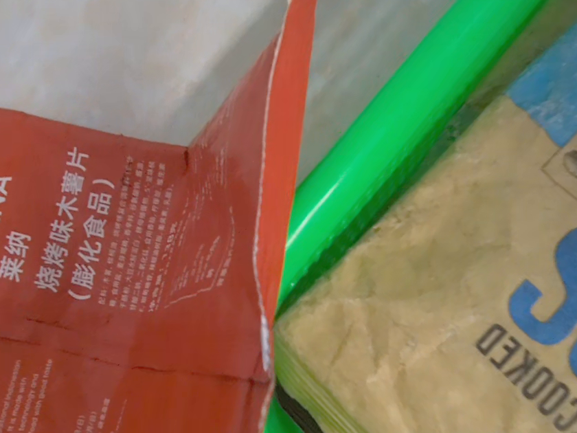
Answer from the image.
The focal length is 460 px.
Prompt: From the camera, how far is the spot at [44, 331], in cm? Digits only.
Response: 20.5

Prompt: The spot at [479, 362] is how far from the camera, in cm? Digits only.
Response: 15.9

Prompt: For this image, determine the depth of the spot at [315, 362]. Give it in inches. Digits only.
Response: 6.2

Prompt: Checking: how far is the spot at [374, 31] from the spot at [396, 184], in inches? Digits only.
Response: 4.9

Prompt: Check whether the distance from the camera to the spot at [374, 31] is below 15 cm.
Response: no

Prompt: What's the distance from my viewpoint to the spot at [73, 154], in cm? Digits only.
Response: 23.4

